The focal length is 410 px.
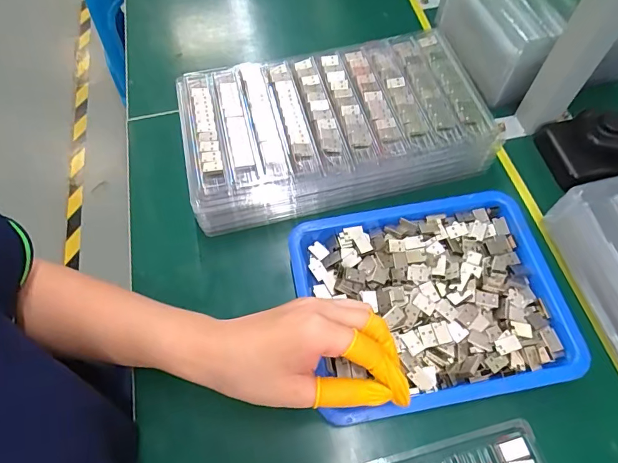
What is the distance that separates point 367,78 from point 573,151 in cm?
21.9

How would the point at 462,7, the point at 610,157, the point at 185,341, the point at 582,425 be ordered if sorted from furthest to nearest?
the point at 462,7
the point at 610,157
the point at 582,425
the point at 185,341

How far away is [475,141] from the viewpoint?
392 mm

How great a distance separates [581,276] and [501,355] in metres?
0.108

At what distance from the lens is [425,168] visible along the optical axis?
40.4 cm

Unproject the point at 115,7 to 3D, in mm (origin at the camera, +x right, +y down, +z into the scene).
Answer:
(-590, -683, 1261)

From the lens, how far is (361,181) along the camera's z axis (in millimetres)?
395

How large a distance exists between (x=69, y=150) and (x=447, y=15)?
4.617 feet

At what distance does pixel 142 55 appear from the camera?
0.588 meters

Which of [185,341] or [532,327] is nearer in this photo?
[185,341]

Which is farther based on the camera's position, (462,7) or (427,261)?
(462,7)

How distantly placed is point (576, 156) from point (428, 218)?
0.555 feet

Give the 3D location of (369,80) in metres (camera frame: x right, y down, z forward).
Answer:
(0.063, -0.157, 0.428)

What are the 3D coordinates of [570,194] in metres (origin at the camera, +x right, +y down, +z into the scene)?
(0.227, -0.032, 0.358)

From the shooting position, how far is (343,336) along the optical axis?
254mm

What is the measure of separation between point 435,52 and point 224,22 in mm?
305

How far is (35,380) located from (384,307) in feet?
0.795

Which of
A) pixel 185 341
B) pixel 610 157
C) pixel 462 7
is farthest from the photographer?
pixel 462 7

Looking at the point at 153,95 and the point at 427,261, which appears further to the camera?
the point at 153,95

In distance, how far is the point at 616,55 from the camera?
17.78 inches

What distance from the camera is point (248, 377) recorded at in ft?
0.833

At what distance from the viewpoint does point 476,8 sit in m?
0.532

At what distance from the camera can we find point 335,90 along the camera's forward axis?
42.3 cm
